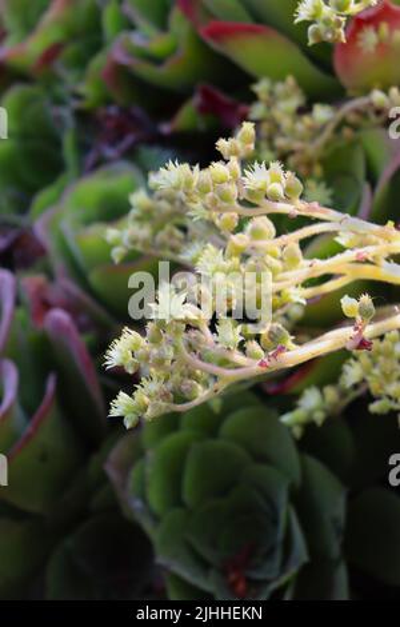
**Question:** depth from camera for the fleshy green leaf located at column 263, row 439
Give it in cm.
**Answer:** 48.3 cm

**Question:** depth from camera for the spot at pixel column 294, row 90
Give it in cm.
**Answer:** 48.8 cm

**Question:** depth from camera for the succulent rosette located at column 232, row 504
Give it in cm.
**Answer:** 48.5 cm

